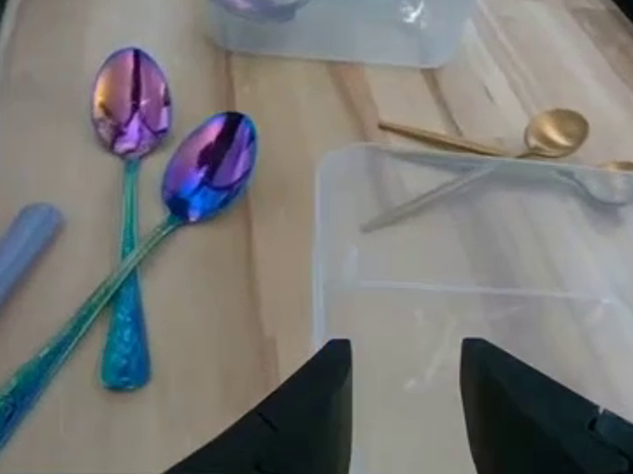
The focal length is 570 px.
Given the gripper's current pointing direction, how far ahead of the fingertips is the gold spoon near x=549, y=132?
285 mm
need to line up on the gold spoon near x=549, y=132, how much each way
right by 114 mm, up by 4 mm
